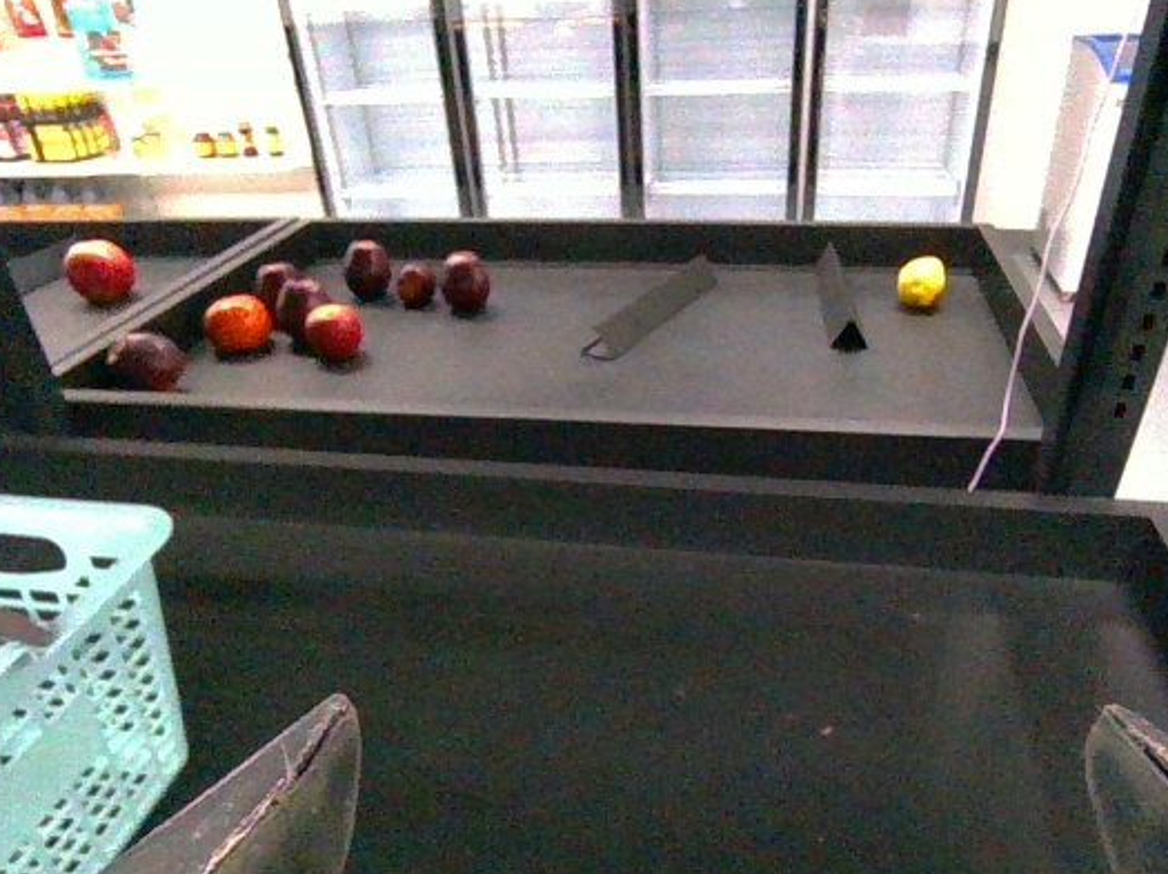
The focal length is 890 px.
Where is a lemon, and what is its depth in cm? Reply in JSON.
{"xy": [922, 283], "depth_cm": 129.4}
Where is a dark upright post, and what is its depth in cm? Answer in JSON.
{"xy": [1160, 214], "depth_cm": 62.9}
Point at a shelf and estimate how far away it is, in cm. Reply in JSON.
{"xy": [608, 370], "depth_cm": 116.0}
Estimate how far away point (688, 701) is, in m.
0.667
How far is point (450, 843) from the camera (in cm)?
56.3
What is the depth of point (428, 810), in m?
0.584
